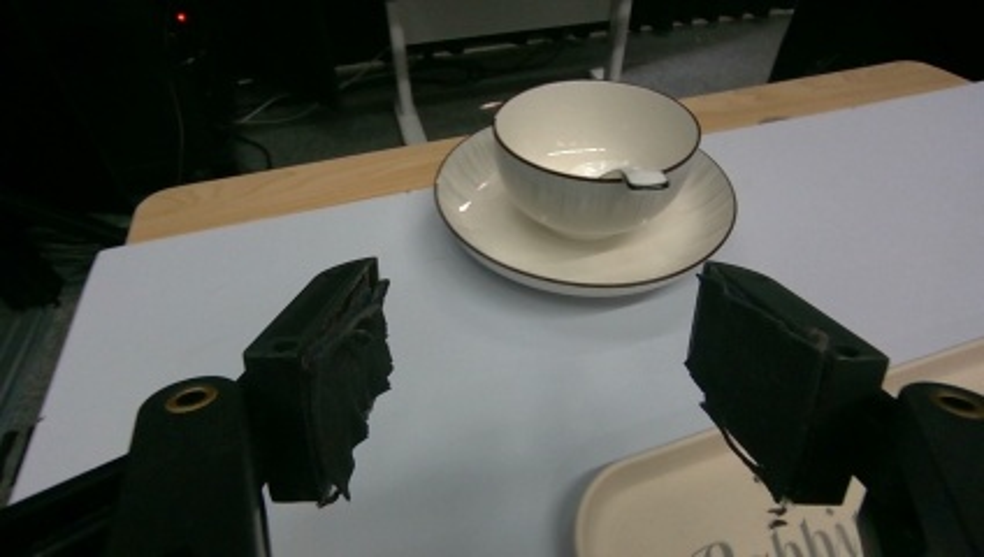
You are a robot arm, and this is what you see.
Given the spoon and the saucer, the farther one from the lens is the saucer.
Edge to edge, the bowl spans 109 mm.
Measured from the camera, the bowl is 326 mm away.
